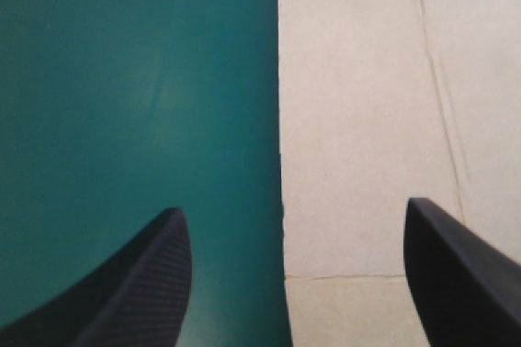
What is the teal-green cover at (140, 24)'s position relative to the fingertips, in the tool frame? Use millimetres.
left: 110, then up: 17, then forward: 238

